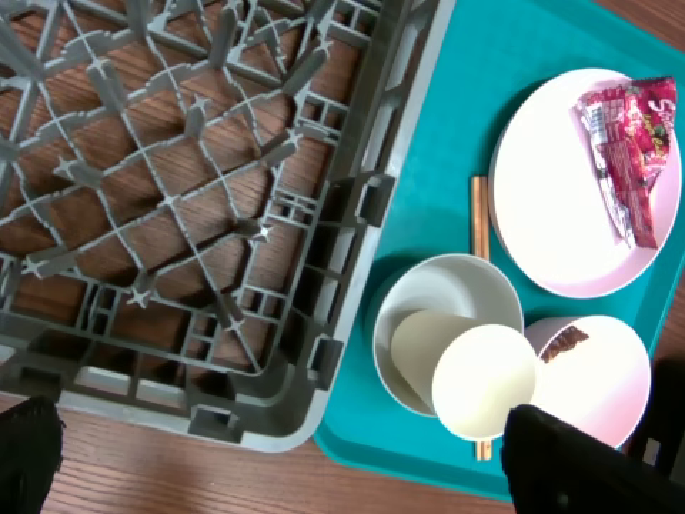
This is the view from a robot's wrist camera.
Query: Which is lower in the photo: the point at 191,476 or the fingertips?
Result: the point at 191,476
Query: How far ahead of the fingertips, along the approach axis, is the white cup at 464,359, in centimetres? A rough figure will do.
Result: 16
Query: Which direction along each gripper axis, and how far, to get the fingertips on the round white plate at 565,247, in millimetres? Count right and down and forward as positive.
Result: [+241, +93, +288]
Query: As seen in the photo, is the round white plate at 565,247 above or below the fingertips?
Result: above
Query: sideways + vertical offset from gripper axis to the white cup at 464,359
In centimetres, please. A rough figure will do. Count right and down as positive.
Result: [+11, +11]
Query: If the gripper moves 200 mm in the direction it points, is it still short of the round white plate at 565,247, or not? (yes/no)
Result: yes
